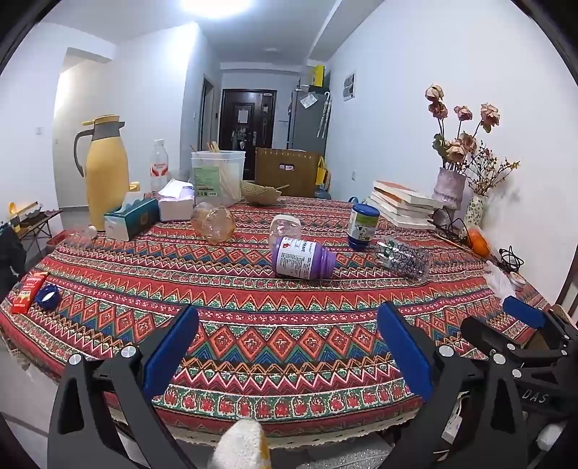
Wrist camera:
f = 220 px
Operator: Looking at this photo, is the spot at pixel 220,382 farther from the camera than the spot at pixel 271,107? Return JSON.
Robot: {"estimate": false}
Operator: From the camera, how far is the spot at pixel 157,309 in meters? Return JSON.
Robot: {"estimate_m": 0.261}
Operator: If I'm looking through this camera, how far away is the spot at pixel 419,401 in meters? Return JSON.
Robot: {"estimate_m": 0.171}
